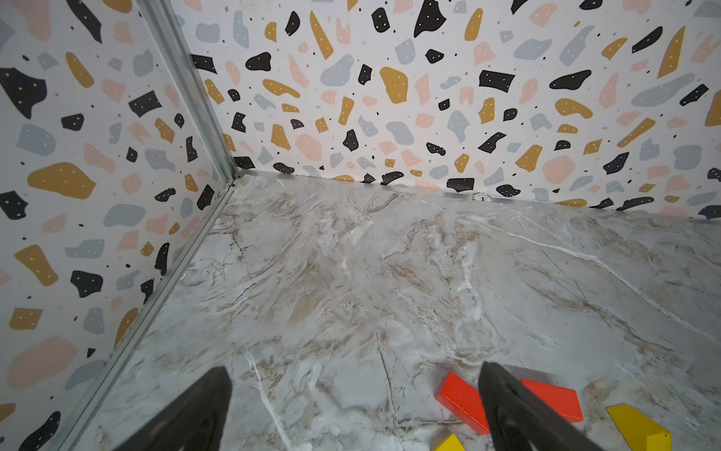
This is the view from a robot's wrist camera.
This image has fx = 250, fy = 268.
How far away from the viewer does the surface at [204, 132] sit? Its depth is about 20 in.
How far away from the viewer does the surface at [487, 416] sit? Its depth is about 3 in.
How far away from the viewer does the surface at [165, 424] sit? Its depth is about 3 in.
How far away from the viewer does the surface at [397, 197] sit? Its depth is about 21 in.
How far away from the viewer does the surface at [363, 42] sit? Its depth is about 16 in.
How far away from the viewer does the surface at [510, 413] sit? Its depth is about 3 in.
